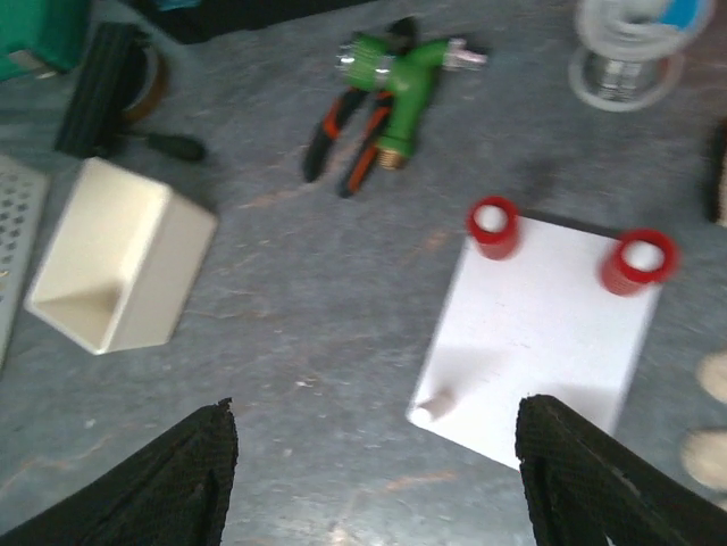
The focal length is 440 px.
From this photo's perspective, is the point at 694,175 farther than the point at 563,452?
Yes

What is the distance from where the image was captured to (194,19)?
0.407 metres

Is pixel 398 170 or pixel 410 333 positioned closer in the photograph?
pixel 410 333

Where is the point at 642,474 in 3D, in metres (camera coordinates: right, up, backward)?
(0.039, -0.028, -0.060)

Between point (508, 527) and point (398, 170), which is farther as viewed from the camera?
point (398, 170)

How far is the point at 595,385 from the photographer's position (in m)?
0.273

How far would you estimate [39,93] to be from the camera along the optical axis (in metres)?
0.540

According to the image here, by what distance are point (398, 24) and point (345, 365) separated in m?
0.281

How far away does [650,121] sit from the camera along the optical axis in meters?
0.297

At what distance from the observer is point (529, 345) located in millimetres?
290

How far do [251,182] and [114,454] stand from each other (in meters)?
0.285

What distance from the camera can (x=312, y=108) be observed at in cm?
39.4

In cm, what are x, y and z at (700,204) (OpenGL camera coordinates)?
(21.7, 4.3, -27.9)

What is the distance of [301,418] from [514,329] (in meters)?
0.178

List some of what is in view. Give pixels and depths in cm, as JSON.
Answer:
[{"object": "short bare peg", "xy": [437, 400], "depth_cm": 27.8}, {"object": "white base plate", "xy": [534, 341], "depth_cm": 28.9}]

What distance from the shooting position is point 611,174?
30.0 centimetres

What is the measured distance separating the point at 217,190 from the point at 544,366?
1.045 ft

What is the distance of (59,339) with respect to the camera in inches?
18.16
